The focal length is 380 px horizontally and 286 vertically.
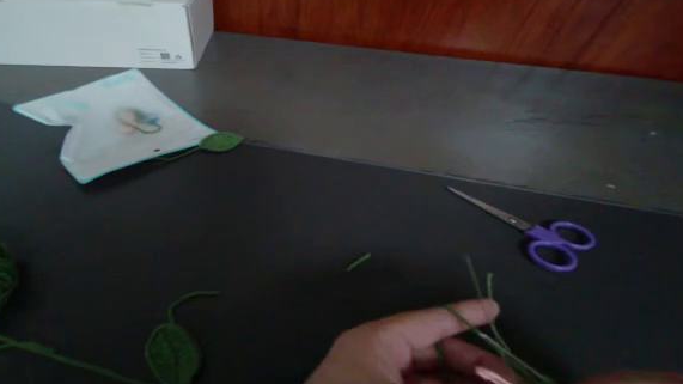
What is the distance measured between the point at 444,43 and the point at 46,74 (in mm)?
660

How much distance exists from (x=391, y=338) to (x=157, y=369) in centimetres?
14.2

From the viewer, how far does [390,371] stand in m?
0.184

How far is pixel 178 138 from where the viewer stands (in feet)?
1.245

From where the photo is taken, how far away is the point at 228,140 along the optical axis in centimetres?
39.5

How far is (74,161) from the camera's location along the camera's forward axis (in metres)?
0.324

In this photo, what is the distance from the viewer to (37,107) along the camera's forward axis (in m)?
0.332

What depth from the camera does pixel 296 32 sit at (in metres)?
0.675

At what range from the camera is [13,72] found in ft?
1.470

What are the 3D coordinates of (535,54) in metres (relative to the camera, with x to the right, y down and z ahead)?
(0.331, -0.319, 0.677)

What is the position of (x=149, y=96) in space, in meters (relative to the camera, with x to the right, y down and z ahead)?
(-0.232, -0.151, 0.410)

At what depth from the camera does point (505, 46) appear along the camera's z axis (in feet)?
2.177

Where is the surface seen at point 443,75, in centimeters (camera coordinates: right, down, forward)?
(16.7, -25.7, 63.0)

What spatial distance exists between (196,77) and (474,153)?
414 millimetres

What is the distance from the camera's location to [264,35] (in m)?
0.689

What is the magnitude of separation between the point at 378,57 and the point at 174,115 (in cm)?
41.6
